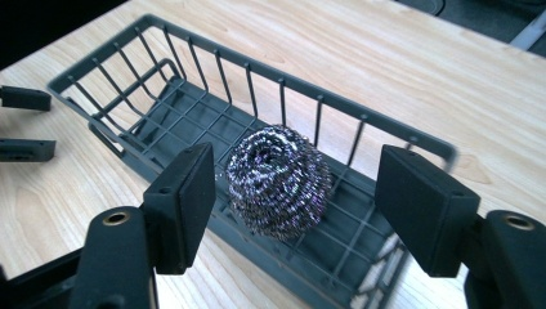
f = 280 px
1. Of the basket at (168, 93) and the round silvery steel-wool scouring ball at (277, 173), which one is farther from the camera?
the basket
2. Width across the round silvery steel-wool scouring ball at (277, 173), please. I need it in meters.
0.053 meters
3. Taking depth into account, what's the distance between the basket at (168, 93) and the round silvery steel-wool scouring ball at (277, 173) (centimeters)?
17.3 centimeters
